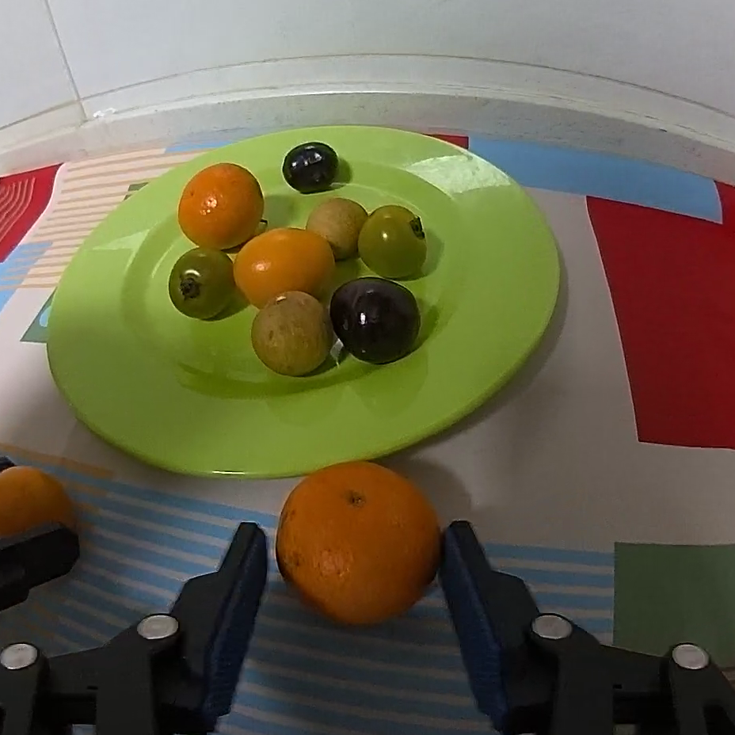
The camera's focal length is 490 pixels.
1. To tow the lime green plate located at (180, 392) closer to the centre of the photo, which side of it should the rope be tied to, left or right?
Right.
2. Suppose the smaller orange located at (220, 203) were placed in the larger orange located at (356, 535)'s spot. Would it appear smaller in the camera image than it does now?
No.
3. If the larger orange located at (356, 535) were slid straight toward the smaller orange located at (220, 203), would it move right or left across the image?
Left.
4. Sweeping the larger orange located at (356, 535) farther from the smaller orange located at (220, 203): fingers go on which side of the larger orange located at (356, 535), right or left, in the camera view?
Left.
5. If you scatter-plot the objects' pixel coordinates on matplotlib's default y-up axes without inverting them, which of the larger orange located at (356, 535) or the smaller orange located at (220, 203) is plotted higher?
The larger orange.
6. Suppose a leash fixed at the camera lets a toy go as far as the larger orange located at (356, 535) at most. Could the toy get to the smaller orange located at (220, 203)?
No.
